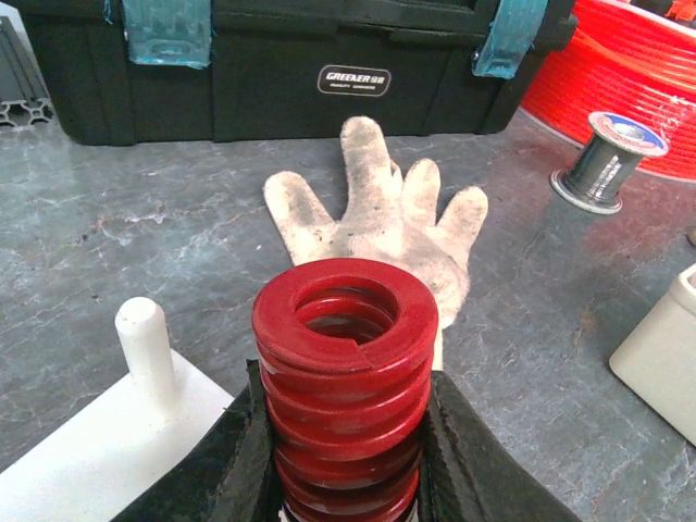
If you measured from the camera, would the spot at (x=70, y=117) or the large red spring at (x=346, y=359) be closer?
the large red spring at (x=346, y=359)
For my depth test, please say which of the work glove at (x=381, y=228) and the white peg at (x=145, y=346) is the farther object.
the work glove
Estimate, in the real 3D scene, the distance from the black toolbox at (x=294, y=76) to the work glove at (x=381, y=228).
roughly 14.9 centimetres
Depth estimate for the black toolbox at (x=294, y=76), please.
roughly 31.5 centimetres
